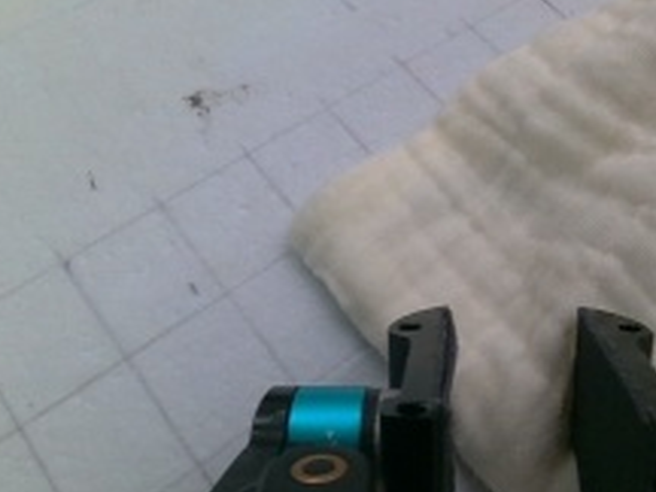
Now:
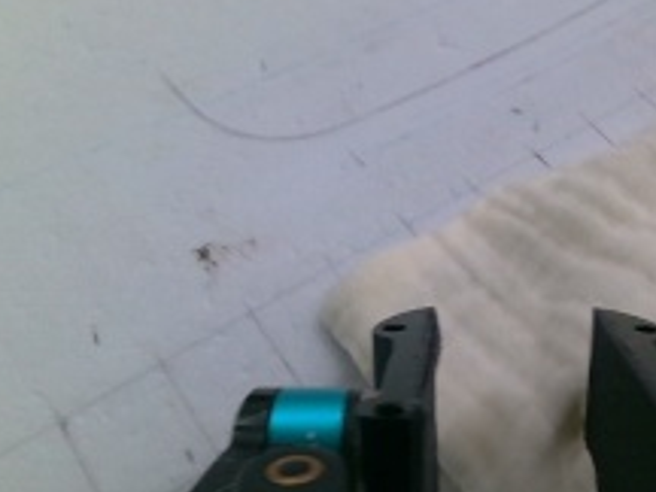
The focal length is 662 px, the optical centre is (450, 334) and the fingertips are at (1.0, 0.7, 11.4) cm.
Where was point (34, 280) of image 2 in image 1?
[27, 133]
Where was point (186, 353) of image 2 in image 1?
[184, 194]
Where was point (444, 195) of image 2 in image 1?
[440, 35]
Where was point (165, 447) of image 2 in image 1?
[169, 282]
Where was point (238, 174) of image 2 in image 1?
[226, 24]
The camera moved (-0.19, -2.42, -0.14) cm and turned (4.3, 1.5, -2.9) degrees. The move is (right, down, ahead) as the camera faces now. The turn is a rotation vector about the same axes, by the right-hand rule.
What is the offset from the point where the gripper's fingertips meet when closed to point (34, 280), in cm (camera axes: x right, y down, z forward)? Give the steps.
In image 1: (27, 133)
Lens distortion: small
Corrected for the turn = (27, 133) rotated by (-4.3, -1.5, 2.9) degrees = (21, 162)
Disparity in y = 162 - 280 = -118 px
Pixels from centre = 162 - 334 = -172 px
Depth = (focal length * move down - pixels from centre * move ahead) / disparity = (662 * (-2.42) - (-172) * (-0.14)) / (-118) = (-1602.04 - 24.08) / (-118) = -1626.12 / (-118) = 13.8 cm
Right of the camera = (x - centre x) * depth / focal length = (34 - 450) * 13.8 / 662 = -8.7 cm
Down from the camera = (y - centre y) * depth / focal length = (280 - 334) * 13.8 / 662 = -1.1 cm
From the fingertips = (right, down, depth) - fingertips = (-8.7, -1.1, 13.8) - (1.0, 0.7, 11.4) = (-9.7, -1.8, 2.4) cm
Between the fingers? no
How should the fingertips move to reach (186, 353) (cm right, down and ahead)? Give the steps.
In image 1: (184, 194)
Lens distortion: small
Corrected for the turn = (184, 194) rotated by (-4.3, -1.5, 2.9) degrees = (174, 230)
Disparity in y = 230 - 353 = -123 px
Pixels from centre = 230 - 334 = -104 px
Depth = (focal length * move down - pixels from centre * move ahead) / disparity = (662 * (-2.42) - (-104) * (-0.14)) / (-123) = (-1602.04 - 14.56) / (-123) = -1616.6 / (-123) = 13.1 cm
Right of the camera = (x - centre x) * depth / focal length = (186 - 450) * 13.1 / 662 = -5.2 cm
Down from the camera = (y - centre y) * depth / focal length = (353 - 334) * 13.1 / 662 = 0.4 cm
From the fingertips = (right, down, depth) - fingertips = (-5.2, 0.4, 13.1) - (1.0, 0.7, 11.4) = (-6.2, -0.3, 1.7) cm
Between the fingers? no
